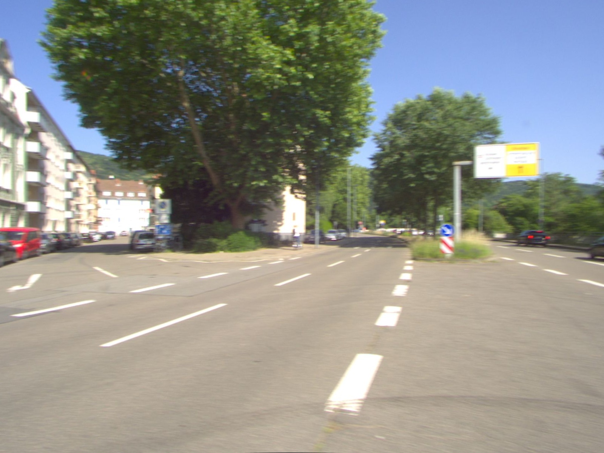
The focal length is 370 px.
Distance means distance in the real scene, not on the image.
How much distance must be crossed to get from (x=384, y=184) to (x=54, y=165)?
1579 inches

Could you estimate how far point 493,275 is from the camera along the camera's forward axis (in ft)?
42.3

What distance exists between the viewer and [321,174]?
32.0 m

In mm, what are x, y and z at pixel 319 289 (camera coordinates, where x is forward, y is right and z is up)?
(9546, 437, -1573)

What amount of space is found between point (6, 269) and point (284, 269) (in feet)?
37.1

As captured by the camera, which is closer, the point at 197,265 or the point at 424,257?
the point at 197,265

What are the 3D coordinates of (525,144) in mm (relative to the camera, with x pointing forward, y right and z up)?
(26656, 15660, 5528)

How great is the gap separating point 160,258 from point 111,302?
13.1 m

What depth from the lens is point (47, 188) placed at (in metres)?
41.8

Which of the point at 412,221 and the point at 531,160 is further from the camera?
the point at 412,221

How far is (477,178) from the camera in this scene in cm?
2915

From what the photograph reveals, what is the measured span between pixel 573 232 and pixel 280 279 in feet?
138

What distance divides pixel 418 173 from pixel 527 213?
3657 centimetres

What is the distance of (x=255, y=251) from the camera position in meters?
24.4

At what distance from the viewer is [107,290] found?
9.66 m

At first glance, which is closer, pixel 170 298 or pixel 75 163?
pixel 170 298

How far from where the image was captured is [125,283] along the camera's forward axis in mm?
10807

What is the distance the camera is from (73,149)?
5994cm

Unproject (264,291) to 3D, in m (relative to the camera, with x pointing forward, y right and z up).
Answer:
(9.14, -0.93, -1.55)

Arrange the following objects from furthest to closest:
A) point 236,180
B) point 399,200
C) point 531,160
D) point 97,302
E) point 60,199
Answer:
point 60,199 → point 399,200 → point 531,160 → point 236,180 → point 97,302

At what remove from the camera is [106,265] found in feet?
53.6

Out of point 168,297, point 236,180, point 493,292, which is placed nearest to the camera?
point 168,297

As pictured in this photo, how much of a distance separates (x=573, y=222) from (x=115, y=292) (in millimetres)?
47083
